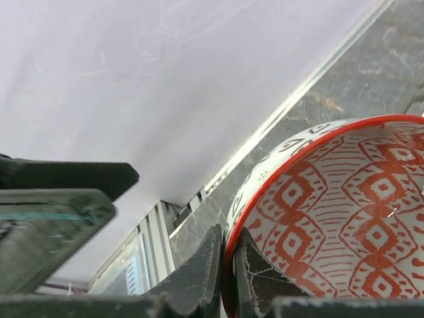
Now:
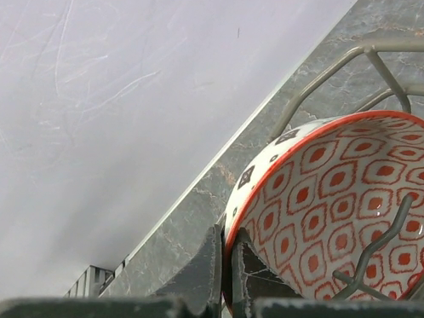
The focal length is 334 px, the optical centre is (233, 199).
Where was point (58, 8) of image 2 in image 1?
out of view
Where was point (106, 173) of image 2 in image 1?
[190, 106]
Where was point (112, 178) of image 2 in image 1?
[194, 112]
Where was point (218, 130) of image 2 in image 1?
[295, 65]
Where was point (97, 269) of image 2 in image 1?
[167, 204]
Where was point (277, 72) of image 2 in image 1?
[357, 6]
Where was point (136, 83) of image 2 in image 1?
[231, 15]
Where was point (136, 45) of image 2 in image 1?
out of view
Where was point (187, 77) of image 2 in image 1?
[277, 9]
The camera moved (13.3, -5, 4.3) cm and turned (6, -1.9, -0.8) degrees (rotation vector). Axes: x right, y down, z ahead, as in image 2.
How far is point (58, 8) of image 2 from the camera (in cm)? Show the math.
In image 1: out of view, so can't triangulate
Depth by eye ≈ 33.4 cm
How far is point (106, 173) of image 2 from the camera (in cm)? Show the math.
In image 1: (190, 106)
Lens distortion: small
Without the rotation = (190, 106) rotated by (-6, 1.9, 0.8) degrees = (203, 143)
Shift in x = 203 − 106 = 97 px
Pixels from centre = 203 − 233 = -30 px
Depth = (focal length × move right − pixels from centre × move ahead) / shift = (334 × 13.3 − (-30) × 4.3) / 97 = (4442.2 − (-129)) / 97 = 4571.2 / 97 = 47.1 cm
